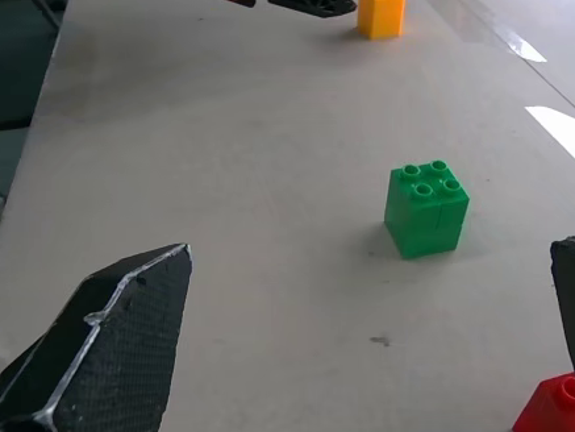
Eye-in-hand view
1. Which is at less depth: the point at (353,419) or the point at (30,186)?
The point at (353,419)
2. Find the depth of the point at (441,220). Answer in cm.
25 centimeters
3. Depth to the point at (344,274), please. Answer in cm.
26 centimeters
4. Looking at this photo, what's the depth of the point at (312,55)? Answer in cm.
42 centimeters
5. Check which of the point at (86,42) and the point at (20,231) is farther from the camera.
The point at (86,42)
